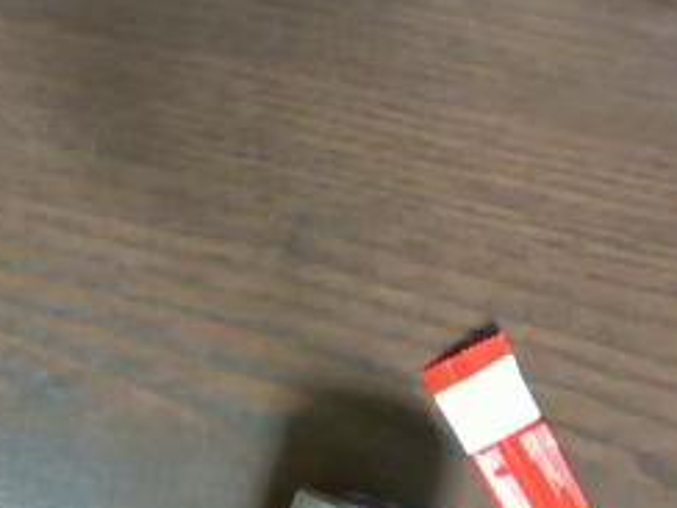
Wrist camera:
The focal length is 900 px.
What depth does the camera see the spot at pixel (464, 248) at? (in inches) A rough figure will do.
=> About 15 in.
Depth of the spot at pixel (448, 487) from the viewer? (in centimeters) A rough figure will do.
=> 36 cm, roughly.
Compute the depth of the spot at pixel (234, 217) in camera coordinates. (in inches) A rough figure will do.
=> 14 in from the camera.
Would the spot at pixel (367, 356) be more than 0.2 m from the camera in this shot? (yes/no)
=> Yes.
